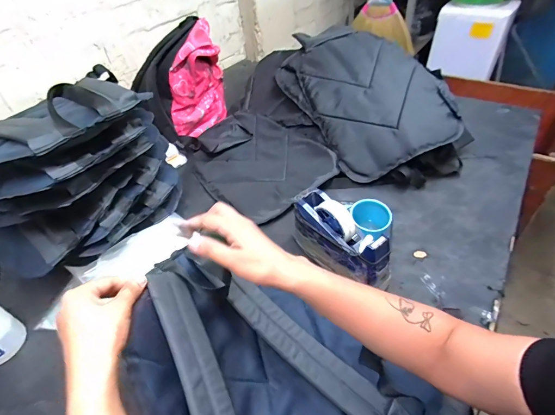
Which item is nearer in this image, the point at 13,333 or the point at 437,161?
the point at 13,333

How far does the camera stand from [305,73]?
860 millimetres

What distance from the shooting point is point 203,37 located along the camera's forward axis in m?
0.80

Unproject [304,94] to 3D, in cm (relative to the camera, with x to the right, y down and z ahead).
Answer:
(7.4, -31.2, 85.0)

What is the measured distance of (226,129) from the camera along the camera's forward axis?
932mm

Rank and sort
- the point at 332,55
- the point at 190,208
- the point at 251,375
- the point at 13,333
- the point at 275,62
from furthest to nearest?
the point at 275,62
the point at 332,55
the point at 190,208
the point at 13,333
the point at 251,375

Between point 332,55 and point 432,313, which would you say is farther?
point 332,55

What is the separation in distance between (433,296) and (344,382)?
0.23 metres

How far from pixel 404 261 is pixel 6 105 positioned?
3.693 feet

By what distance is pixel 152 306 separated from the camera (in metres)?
0.35

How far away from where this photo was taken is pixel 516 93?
1.49 metres

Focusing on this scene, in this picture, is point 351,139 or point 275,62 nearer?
point 351,139

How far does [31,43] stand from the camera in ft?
2.87

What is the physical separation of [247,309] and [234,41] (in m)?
1.38

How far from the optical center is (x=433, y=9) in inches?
84.72

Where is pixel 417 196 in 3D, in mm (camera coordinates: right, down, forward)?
(331, -26, 730)

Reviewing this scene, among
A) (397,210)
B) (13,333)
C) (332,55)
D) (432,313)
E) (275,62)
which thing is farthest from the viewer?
(275,62)

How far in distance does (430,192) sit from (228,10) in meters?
1.21

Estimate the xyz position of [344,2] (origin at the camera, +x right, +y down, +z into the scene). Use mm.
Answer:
(429, -1319, 1990)

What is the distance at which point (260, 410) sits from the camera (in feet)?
1.32

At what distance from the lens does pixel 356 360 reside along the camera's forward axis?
45.4cm

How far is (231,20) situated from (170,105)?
2.590 ft

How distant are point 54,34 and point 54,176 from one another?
76.6cm
